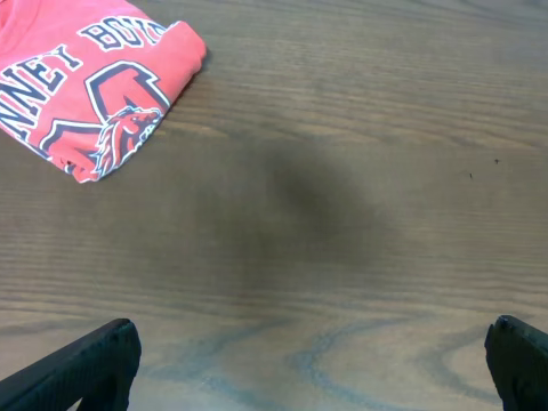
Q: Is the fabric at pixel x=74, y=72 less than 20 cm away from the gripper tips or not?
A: no
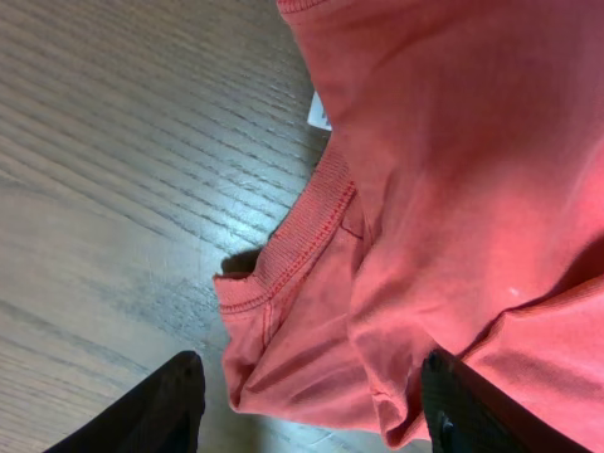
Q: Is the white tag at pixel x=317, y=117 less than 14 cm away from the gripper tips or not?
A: yes
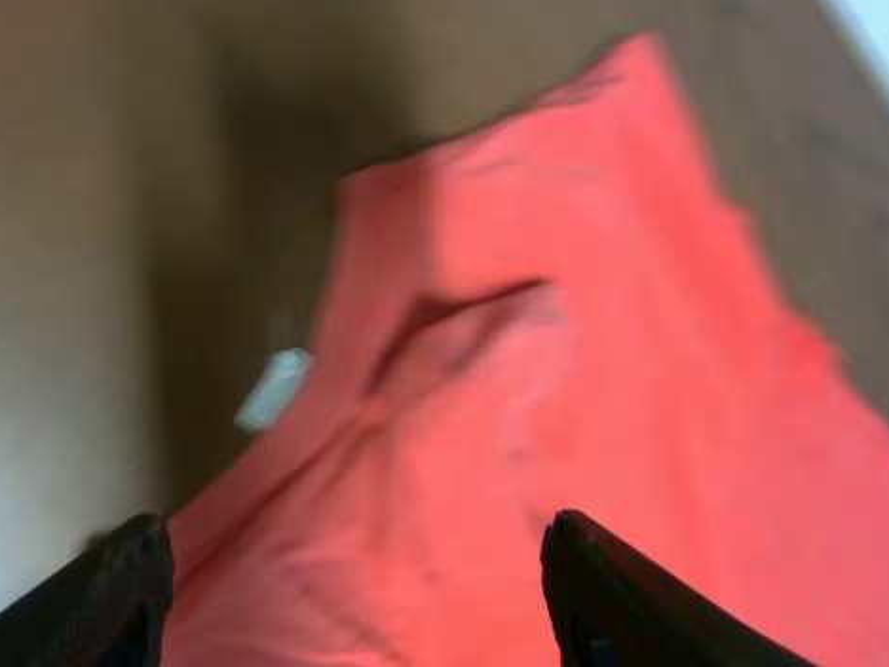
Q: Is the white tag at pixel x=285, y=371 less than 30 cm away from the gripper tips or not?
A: yes
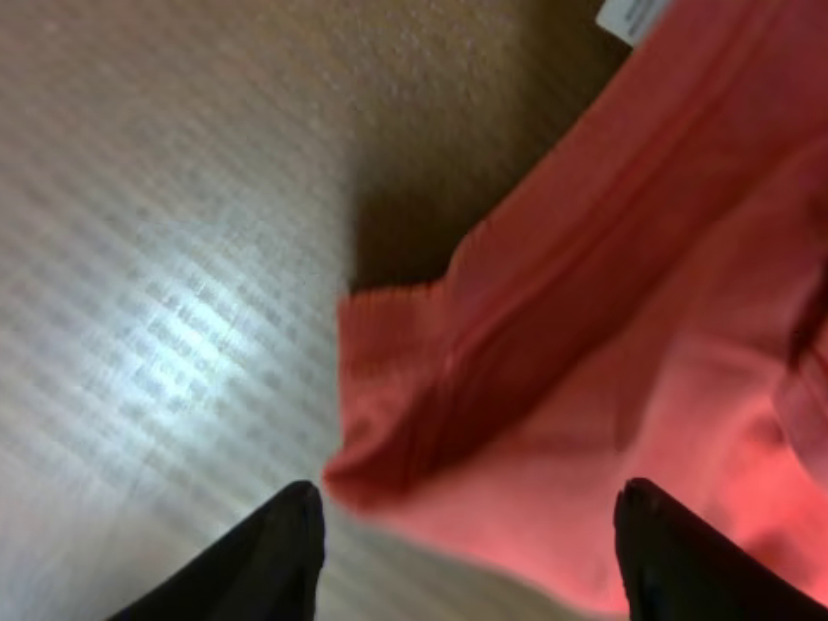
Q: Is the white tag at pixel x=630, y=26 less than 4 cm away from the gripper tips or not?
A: no
